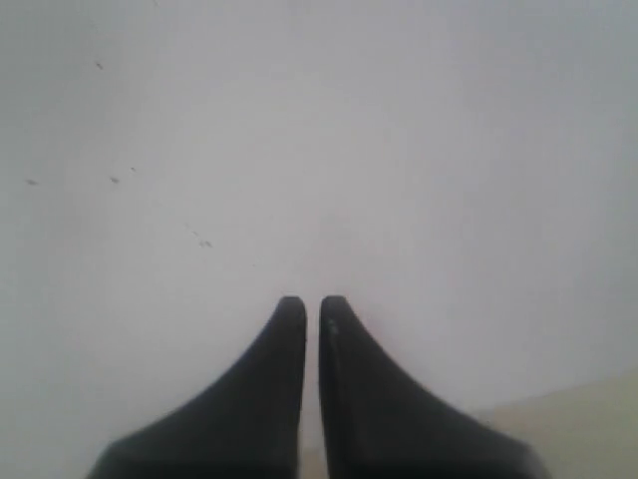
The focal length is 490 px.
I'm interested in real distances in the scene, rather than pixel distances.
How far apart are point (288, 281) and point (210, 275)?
0.107 meters

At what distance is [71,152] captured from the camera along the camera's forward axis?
0.604m

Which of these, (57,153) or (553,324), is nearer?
(57,153)

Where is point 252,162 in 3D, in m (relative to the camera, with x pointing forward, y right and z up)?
(0.658, -0.087, 0.074)

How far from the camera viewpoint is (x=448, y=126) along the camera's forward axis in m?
0.712

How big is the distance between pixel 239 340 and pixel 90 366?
19.1 centimetres

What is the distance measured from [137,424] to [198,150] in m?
0.373

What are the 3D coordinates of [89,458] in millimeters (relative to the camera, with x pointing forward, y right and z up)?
(648, -298, -315)

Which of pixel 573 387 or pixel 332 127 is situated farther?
pixel 573 387

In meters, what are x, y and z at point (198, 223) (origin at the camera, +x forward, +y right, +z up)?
(0.651, -0.157, -0.007)

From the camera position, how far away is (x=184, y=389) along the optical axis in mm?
670

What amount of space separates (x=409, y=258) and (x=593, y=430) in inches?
13.56

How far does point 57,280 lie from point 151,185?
0.163m

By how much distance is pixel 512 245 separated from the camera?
29.86 inches

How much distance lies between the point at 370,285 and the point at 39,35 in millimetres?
524

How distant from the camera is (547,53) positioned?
2.400 feet

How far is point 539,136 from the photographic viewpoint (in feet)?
2.452

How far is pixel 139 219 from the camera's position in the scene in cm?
63.3

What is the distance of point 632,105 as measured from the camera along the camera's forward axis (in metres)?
0.777

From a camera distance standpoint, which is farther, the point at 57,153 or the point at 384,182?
the point at 384,182

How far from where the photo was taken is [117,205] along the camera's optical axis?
2.052 feet
